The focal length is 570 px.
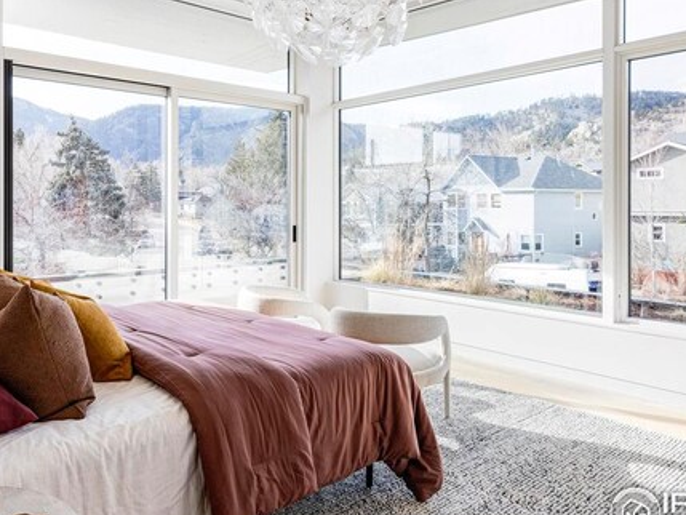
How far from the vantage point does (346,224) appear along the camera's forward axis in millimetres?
5881

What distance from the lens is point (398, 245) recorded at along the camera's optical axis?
5.42 m

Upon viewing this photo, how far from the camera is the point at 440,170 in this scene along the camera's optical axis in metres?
5.08

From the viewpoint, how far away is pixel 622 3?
13.2 ft

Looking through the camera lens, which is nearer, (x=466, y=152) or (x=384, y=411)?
(x=384, y=411)

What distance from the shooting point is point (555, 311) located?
14.6ft

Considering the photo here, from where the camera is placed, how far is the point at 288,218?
5.68m

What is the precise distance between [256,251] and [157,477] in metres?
3.80

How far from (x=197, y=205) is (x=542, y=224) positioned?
2.83 meters

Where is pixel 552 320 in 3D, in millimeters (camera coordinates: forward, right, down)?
(4325, 1505, 450)

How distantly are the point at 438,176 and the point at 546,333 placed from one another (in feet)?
5.22

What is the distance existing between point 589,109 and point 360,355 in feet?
9.44

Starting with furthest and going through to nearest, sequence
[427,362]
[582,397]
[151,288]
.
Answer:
[151,288] > [582,397] > [427,362]

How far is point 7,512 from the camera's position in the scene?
3.98 feet

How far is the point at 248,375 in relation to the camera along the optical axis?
2008mm

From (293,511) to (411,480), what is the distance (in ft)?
1.66

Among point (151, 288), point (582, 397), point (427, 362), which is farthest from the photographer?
point (151, 288)

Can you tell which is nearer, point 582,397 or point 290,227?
point 582,397

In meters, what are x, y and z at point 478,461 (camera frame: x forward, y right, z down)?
(2.85, 0.64, 0.97)

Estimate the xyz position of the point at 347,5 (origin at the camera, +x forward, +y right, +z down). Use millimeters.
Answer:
(2860, 22, -1282)

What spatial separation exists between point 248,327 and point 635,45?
3.18m

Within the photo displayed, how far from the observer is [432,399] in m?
3.76
